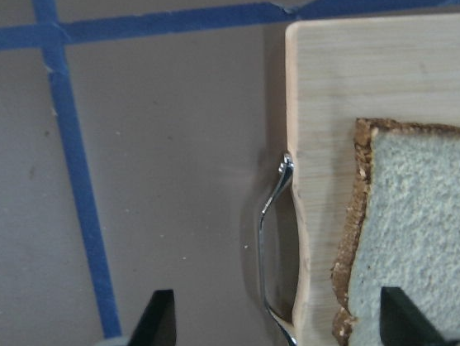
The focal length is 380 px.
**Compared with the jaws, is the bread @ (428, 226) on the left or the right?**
Right!

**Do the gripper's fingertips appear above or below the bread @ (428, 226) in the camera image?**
Below

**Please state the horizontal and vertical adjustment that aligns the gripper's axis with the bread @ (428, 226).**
0.075 m to the right; 0.026 m up

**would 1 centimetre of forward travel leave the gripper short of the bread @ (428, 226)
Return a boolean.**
true

